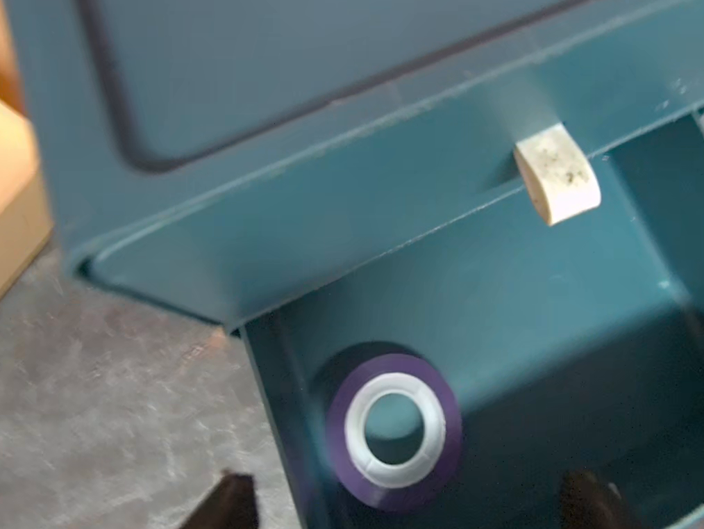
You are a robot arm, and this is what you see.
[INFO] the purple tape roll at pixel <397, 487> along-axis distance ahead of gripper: 0.06 m
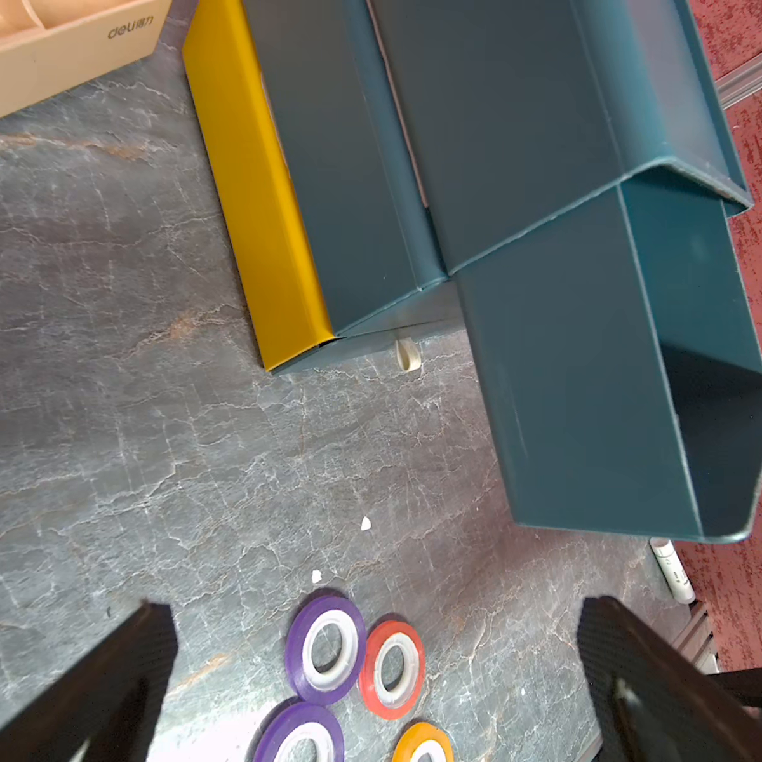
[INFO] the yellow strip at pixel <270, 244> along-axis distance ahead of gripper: 0.18 m
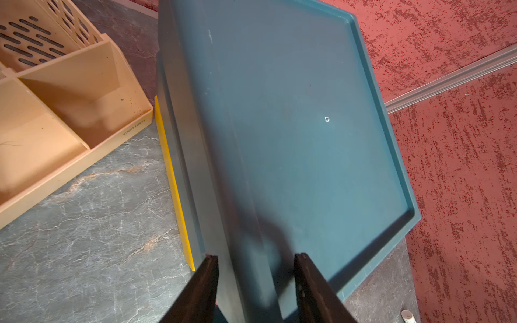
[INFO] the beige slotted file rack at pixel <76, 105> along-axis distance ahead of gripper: 0.17 m
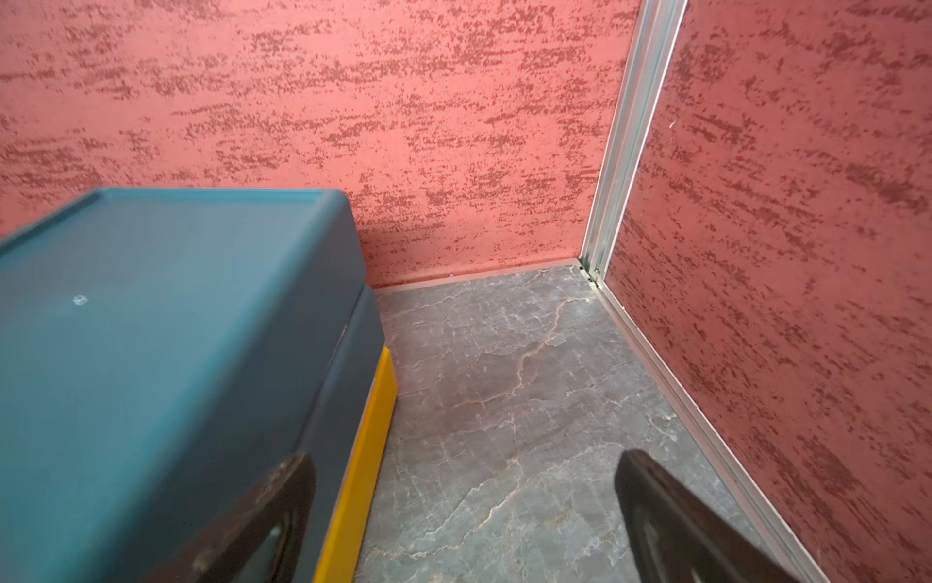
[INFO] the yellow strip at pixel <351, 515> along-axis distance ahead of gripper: 0.08 m
